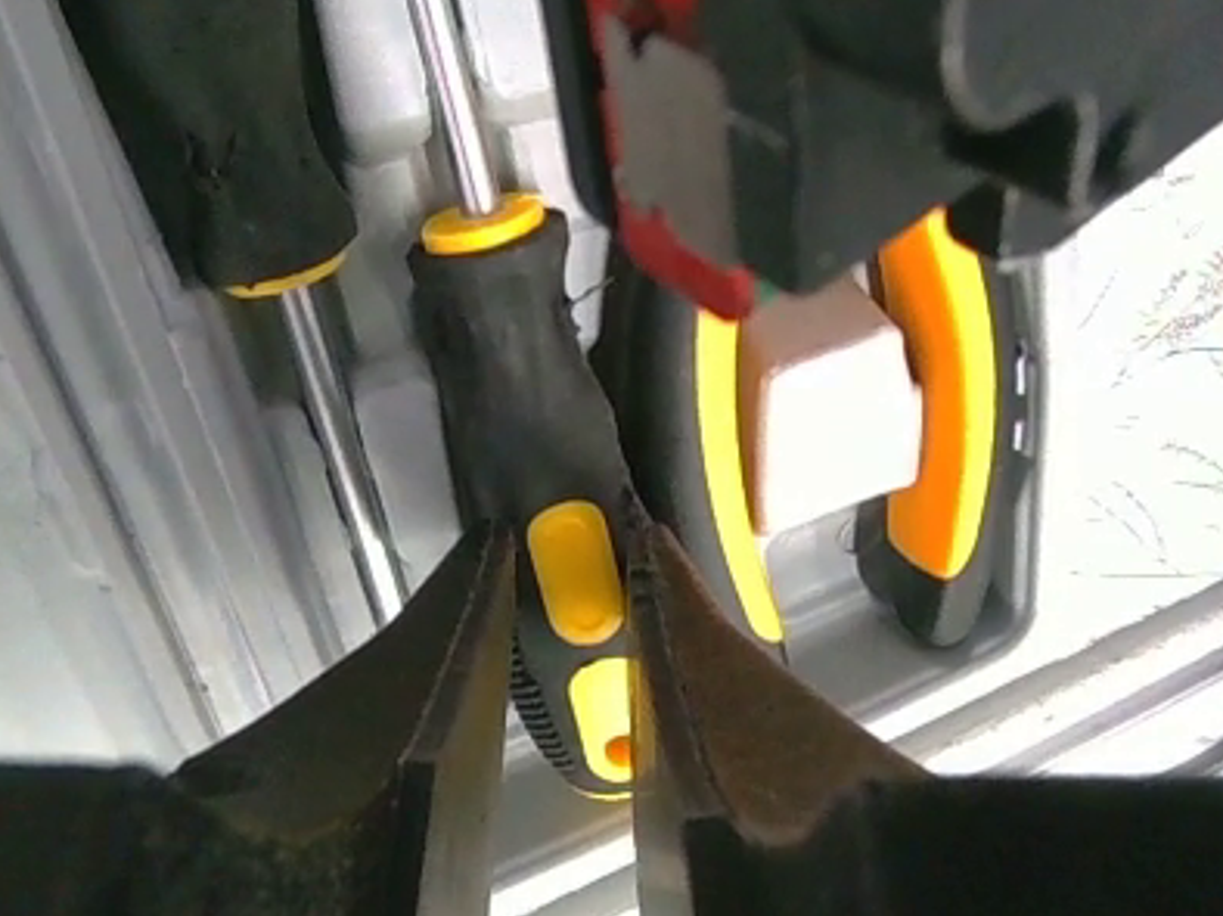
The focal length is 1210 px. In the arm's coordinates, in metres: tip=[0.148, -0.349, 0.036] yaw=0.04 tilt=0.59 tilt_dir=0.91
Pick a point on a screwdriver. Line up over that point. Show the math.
Screwdriver: pixel (529, 420)
Spot straight below the gripper: (556, 554)
Gap right in the image ≈ -0.003 m
Gap up in the image ≈ 0.019 m
Image right, in the arm's axes = (cos(yaw), sin(yaw)) = (cos(0.04), sin(0.04)) = (0.999, 0.040)
Image up, in the arm's axes = (-sin(yaw), cos(yaw)) = (-0.040, 0.999)
Move = gap right * image right + gap up * image up = -0.003 * (0.999, 0.040) + 0.019 * (-0.040, 0.999) = (-0.004, 0.019) m
Goal = tip + move = (0.148, -0.349) + (-0.004, 0.019) = (0.144, -0.330) m
Length of the move = sqrt((-0.004)^2 + 0.019^2) = 0.019 m
Lined up before moving (within 0.02 m)? 0.019 < 0.02, so yes
